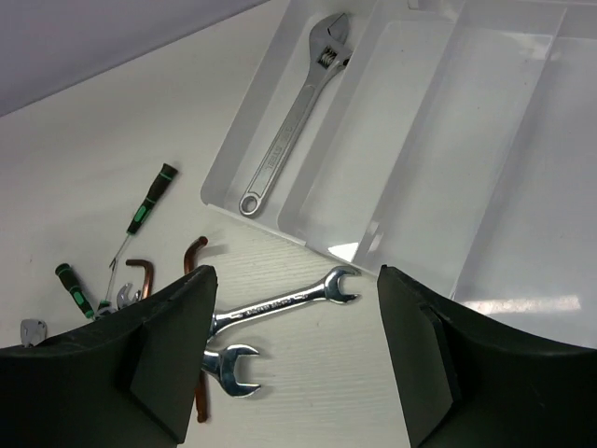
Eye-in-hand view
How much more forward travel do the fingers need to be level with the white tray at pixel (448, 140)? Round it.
Around 19 centimetres.
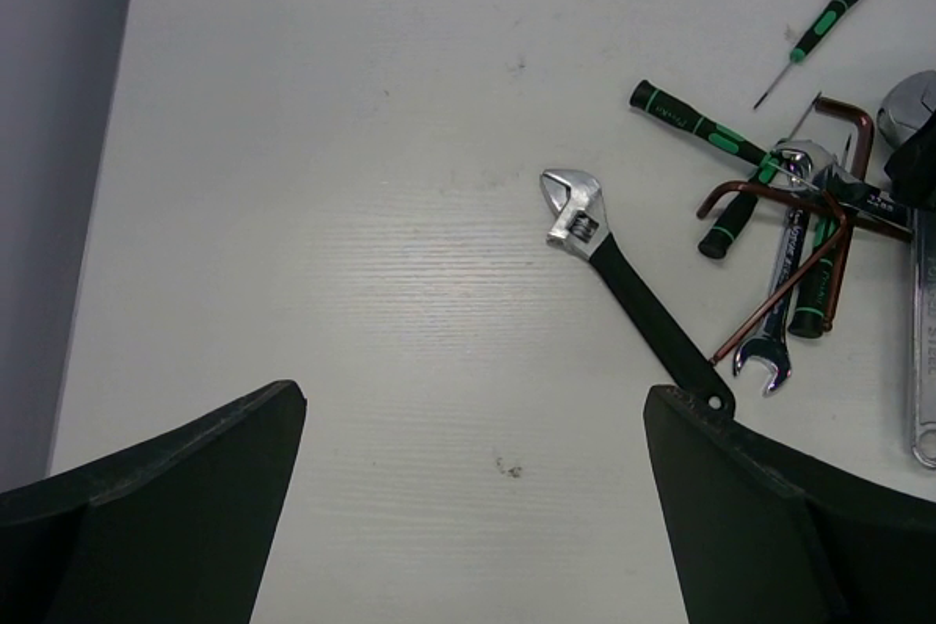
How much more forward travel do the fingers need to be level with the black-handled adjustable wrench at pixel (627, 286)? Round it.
Around 18 centimetres.
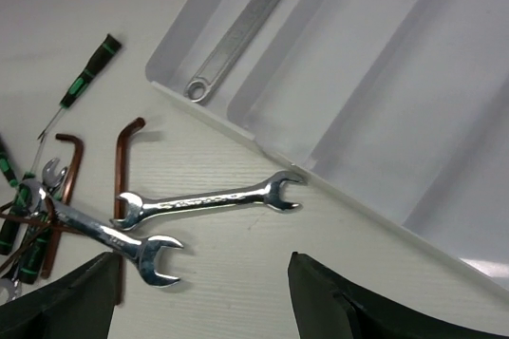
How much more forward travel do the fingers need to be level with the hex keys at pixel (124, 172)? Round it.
Around 19 centimetres.
